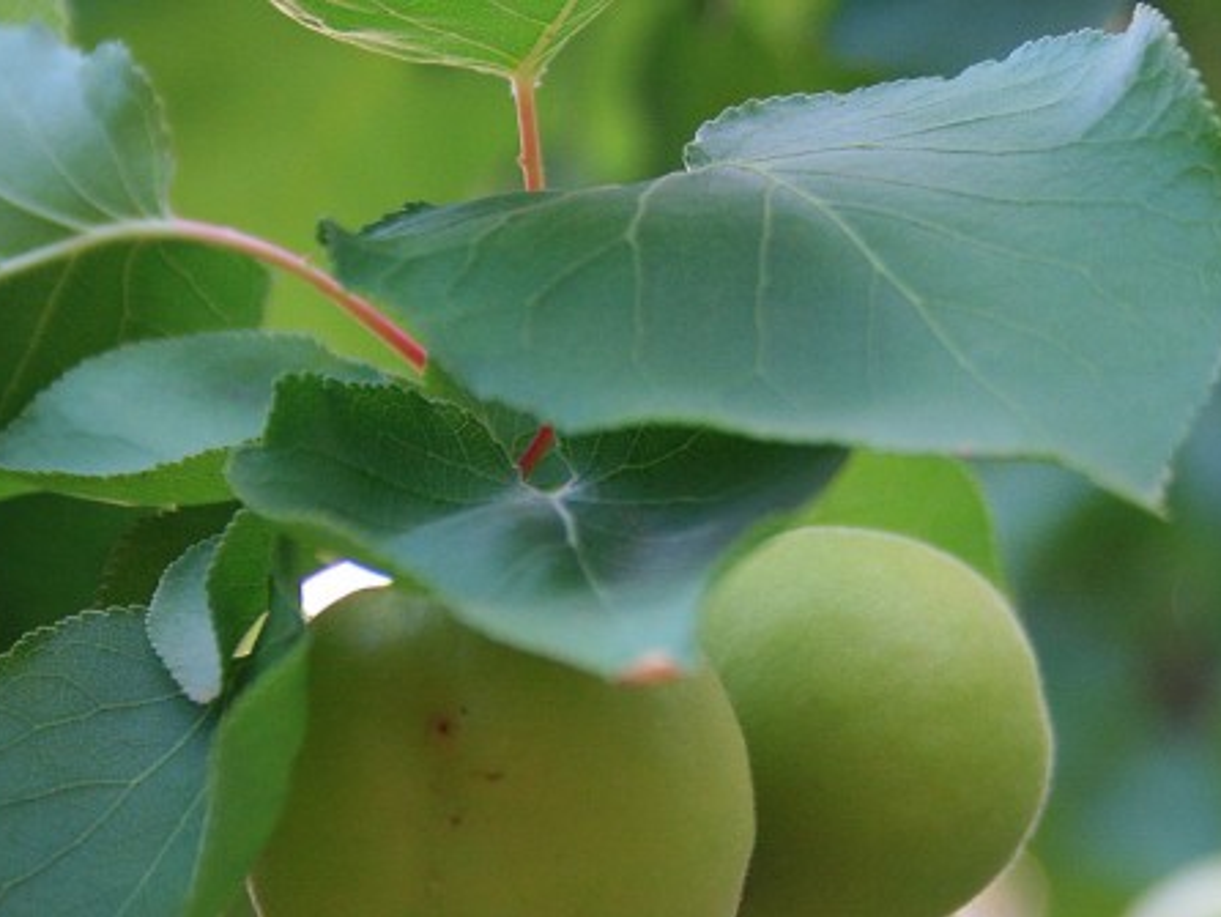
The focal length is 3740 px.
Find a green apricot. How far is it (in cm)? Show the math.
Position in the image: (499, 844)
Opposite edges: (291, 789), (735, 904)
Span in the image = sqrt((735 - 291)**2 + (904 - 789)**2) = 459 px
Real span ~ 3.7 cm
Distance = focal length * real span / span in the image = 3740 * 3.7 / 459 = 30.1 cm
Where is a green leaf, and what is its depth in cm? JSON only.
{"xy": [871, 272], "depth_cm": 29.8}
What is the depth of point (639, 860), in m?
0.30
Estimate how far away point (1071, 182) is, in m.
0.31
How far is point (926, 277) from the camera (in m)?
0.30
